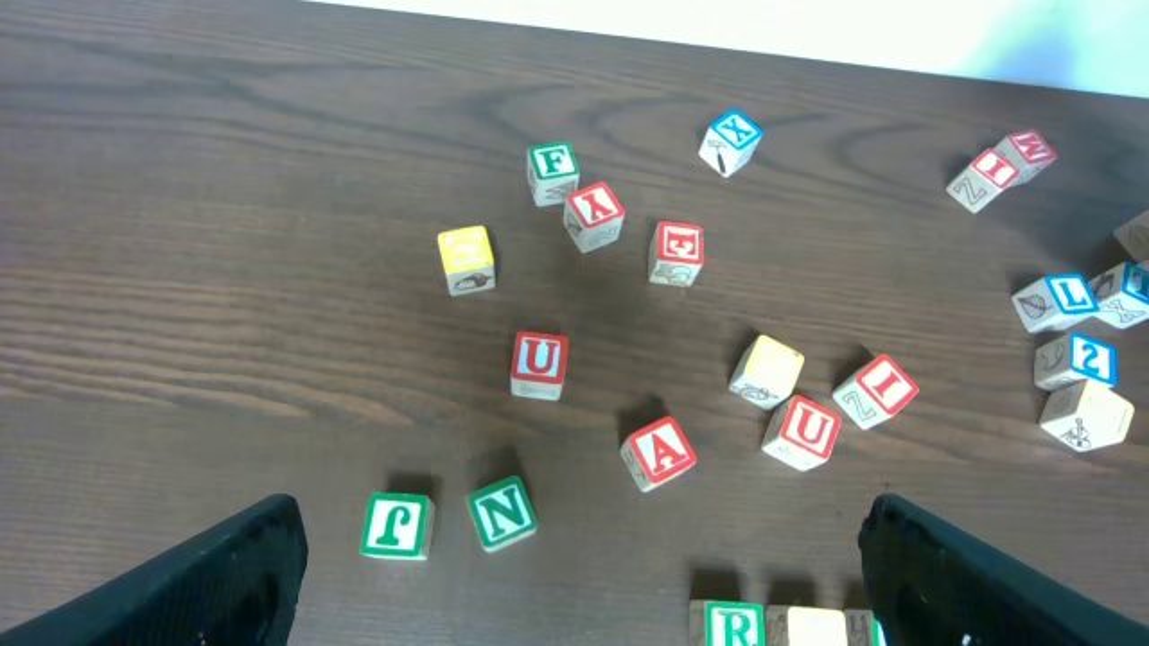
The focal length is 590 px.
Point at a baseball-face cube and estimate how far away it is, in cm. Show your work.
Position in the image: (593, 214)
Edge pixels: (580, 190), (607, 243)
Apparent span = √((607 − 580)² + (243 − 190)²) = 59 px
Actual span ≈ 3.9 cm
Distance = focal length × actual span / apparent span = 590 × 3.9 / 59 = 39.0 cm
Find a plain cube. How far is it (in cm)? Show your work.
Position in the image: (1087, 415)
Edge pixels: (1069, 446), (1105, 386)
Apparent span = √((1105 − 1069)² + (446 − 386)²) = 70 px
Actual span ≈ 4.3 cm
Distance = focal length × actual span / apparent span = 590 × 4.3 / 70 = 36.2 cm
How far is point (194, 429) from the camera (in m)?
0.328
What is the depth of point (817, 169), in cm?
45.7
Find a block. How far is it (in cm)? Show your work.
Position in the image: (659, 458)
Edge pixels: (628, 469), (686, 437)
Apparent span = √((686 − 628)² + (469 − 437)²) = 66 px
Actual span ≈ 3.7 cm
Distance = focal length × actual span / apparent span = 590 × 3.7 / 66 = 33.1 cm
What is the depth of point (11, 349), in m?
0.338
